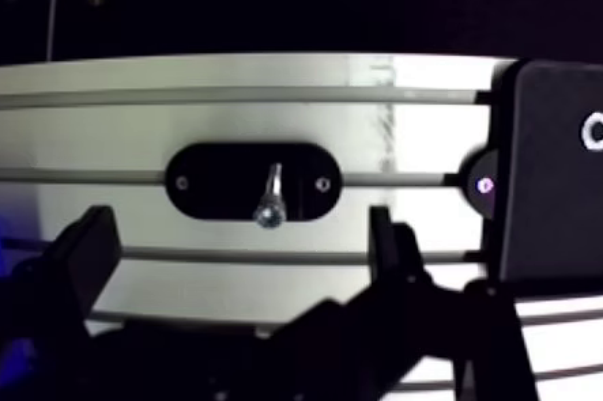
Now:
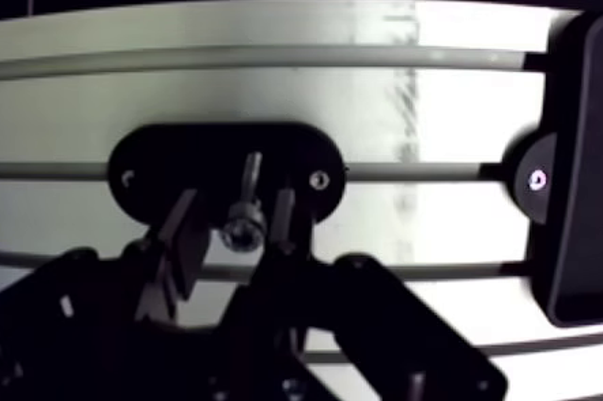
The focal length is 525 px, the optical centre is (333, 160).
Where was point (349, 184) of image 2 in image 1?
[344, 188]
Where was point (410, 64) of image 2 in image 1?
[389, 100]
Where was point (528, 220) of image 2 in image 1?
[482, 217]
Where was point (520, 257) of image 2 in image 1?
[477, 247]
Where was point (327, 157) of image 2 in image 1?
[328, 167]
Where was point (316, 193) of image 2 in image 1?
[320, 194]
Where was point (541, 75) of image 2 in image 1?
[487, 107]
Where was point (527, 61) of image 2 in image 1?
[478, 97]
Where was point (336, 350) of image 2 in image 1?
hidden
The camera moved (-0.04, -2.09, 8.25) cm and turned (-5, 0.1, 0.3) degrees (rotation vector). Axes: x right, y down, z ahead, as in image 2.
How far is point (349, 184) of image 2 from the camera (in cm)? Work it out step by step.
In image 1: (344, 188)
Lens distortion: small
Corrected for the turn = (344, 188) rotated by (5, -0.1, -0.3) degrees = (343, 142)
Parallax in y = 142 − 184 = -42 px
Pixels from centre = 142 − 160 = -18 px
Depth = (focal length × move down − pixels from centre × move ahead) ÷ parallax = (525 × (-2.09) − (-18) × 8.25) ÷ (-42) = (-1097.25 − (-148.5)) ÷ (-42) = -948.75 ÷ (-42) = 22.6 cm
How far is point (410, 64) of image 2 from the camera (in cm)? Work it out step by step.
In image 1: (389, 100)
Lens distortion: small
Corrected for the turn = (389, 100) rotated by (5, -0.1, -0.3) degrees = (388, 53)
Parallax in x = 388 − 410 = -22 px
Pixels from centre = 388 − 333 = 55 px
Depth = (focal length × move right − pixels from centre × move ahead) ÷ parallax = (525 × (-0.04) − 55 × 8.25) ÷ (-22) = (-21 − 453.75) ÷ (-22) = -474.75 ÷ (-22) = 21.6 cm
